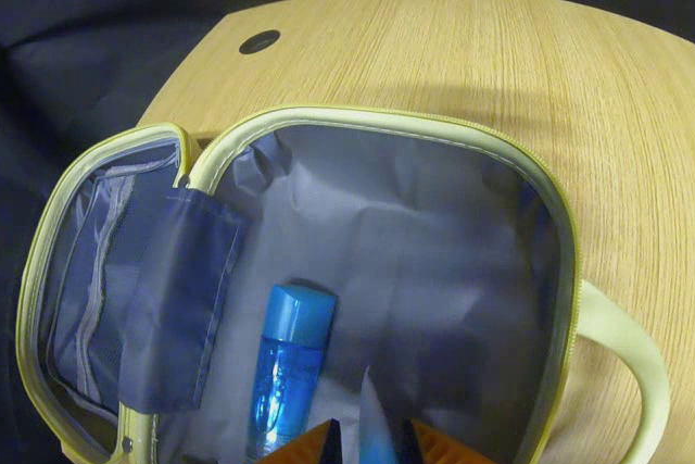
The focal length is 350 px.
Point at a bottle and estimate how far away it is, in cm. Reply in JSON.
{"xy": [285, 367], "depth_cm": 18.1}
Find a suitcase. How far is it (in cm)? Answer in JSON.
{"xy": [426, 122], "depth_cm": 15.3}
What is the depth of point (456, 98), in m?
0.232
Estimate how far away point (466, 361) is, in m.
0.174
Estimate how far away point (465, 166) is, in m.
0.165
